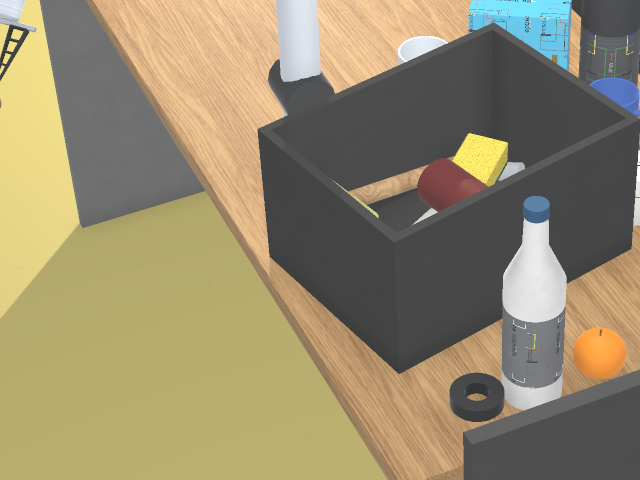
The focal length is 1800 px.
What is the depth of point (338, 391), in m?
2.310
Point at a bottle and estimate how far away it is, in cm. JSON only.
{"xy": [533, 315], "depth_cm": 215.2}
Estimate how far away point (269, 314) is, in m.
3.585
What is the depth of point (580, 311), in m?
2.391
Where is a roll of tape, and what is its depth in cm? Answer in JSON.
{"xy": [480, 407], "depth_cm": 223.7}
